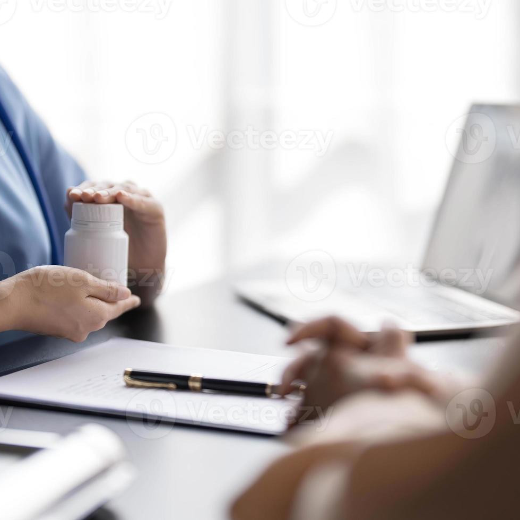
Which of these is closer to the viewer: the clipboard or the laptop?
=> The clipboard.
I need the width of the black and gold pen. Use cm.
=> 1.3 cm.
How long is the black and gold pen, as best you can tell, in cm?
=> 11.7 cm.
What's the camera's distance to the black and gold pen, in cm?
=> 87.1 cm.
